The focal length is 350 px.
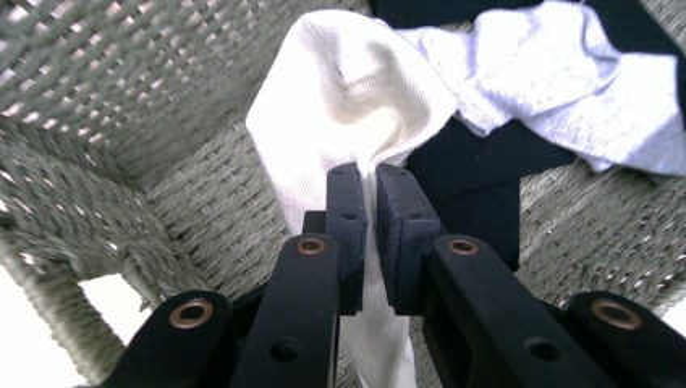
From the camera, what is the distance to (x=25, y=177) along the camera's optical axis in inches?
5.62

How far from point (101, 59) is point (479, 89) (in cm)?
20.0

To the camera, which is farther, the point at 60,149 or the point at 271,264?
the point at 271,264

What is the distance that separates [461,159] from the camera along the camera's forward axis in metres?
0.208

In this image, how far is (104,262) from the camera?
146 millimetres

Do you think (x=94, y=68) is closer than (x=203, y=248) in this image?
Yes

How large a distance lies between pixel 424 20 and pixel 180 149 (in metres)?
0.177

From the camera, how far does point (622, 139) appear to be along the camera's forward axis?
19.8cm

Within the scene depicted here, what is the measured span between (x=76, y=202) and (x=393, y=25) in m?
0.199

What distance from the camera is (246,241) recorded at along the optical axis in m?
0.223

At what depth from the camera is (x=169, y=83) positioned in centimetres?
21.5

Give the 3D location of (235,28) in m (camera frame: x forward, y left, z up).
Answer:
(0.218, 0.067, 0.103)

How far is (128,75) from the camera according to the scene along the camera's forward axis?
188 mm

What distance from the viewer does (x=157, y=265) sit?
6.95 inches

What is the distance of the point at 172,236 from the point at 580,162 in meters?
0.263

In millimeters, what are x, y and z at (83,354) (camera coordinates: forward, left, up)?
(110, 82, -51)

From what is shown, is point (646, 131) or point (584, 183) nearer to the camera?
point (646, 131)
